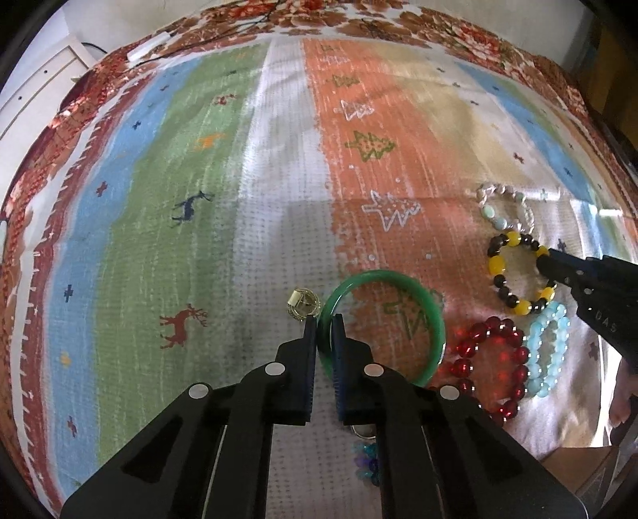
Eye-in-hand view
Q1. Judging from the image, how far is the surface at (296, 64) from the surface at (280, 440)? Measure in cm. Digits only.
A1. 40.0

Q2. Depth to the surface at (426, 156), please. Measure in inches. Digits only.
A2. 7.3

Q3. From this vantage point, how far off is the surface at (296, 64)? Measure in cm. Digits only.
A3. 25.7

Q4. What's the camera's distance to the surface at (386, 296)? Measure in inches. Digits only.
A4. 5.4

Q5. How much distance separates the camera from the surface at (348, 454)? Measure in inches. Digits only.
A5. 3.9

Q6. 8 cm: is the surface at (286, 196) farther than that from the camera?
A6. Yes.

